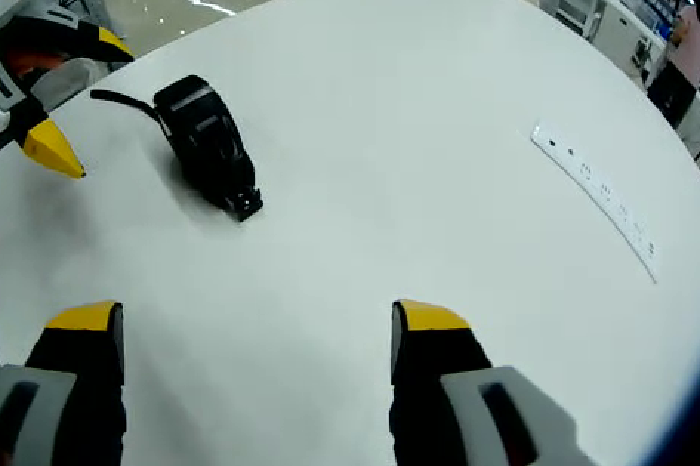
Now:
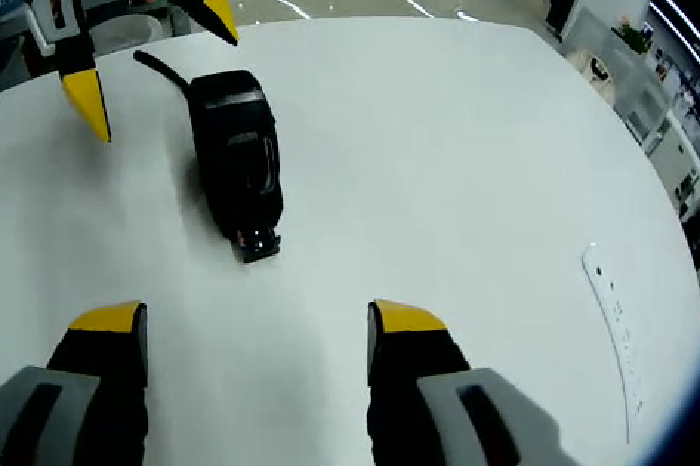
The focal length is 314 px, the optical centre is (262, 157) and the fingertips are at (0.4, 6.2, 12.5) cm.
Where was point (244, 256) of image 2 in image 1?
[238, 216]
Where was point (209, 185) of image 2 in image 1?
[190, 171]
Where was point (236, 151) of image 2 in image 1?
[204, 134]
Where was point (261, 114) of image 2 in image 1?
[214, 102]
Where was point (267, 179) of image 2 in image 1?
[234, 149]
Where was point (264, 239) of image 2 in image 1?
[248, 197]
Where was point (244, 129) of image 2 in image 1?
[206, 116]
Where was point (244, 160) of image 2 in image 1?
[213, 139]
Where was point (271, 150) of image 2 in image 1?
[230, 125]
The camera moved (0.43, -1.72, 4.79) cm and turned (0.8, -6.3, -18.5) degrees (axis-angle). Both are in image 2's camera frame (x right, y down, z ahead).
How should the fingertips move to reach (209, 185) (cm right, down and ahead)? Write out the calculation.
Match in image 1: (190, 171)
Lens distortion: small
Without the rotation = (190, 171) rotated by (-0.8, 6.3, 18.5) degrees = (224, 157)
Shift in y = 157 − 185 = -28 px
Pixels from centre = 157 − 157 = 0 px
Depth = (focal length × move down − pixels from centre × move ahead) ÷ shift = (314 × (-1.72) − 0 × 4.79) ÷ (-28) = (-540.08 − 0) ÷ (-28) = -540.08 ÷ (-28) = 19.3 cm
Right of the camera = (x − centre x) × depth ÷ focal length = (209 − 262) × 19.3 ÷ 314 = -3.3 cm
Down from the camera = (y − centre y) × depth ÷ focal length = (185 − 157) × 19.3 ÷ 314 = 1.7 cm
Offset = (right, down, depth) − fingertips = (-3.3, 1.7, 19.3) − (0.4, 6.2, 12.5) = (-3.7, -4.5, 6.8) cm
Would the fingertips close on that exact spot? no
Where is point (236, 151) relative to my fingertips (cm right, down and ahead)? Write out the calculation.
Match in image 1: (204, 134)
Lens distortion: small
Without the rotation = (204, 134) rotated by (-0.8, 6.3, 18.5) degrees = (248, 127)
Shift in y = 127 − 151 = -24 px
Pixels from centre = 127 − 157 = -30 px
Depth = (focal length × move down − pixels from centre × move ahead) ÷ shift = (314 × (-1.72) − (-30) × 4.79) ÷ (-24) = (-540.08 − (-143.7)) ÷ (-24) = -396.38 ÷ (-24) = 16.5 cm
Right of the camera = (x − centre x) × depth ÷ focal length = (236 − 262) × 16.5 ÷ 314 = -1.4 cm
Down from the camera = (y − centre y) × depth ÷ focal length = (151 − 157) × 16.5 ÷ 314 = -0.3 cm
Offset = (right, down, depth) − fingertips = (-1.4, -0.3, 16.5) − (0.4, 6.2, 12.5) = (-1.8, -6.5, 4.0) cm
Would the fingertips close on that exact spot? no
